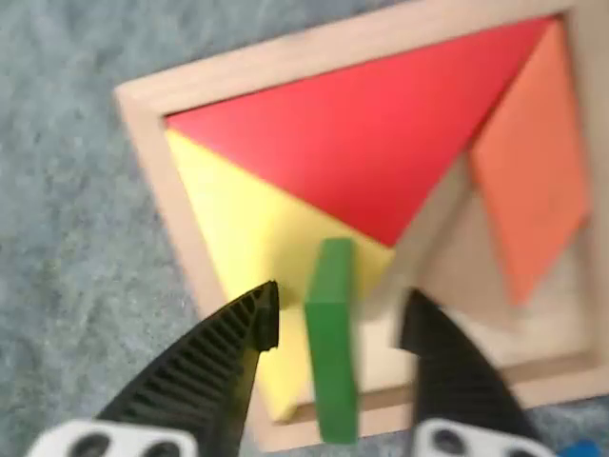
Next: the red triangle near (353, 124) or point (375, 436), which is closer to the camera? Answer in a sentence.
The red triangle near (353, 124) sits closer.
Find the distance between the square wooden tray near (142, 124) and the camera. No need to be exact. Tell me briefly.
Maybe 5 in.
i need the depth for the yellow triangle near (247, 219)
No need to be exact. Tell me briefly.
Looks like 5 in.
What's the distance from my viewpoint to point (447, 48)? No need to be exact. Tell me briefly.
About 4 in from the camera.
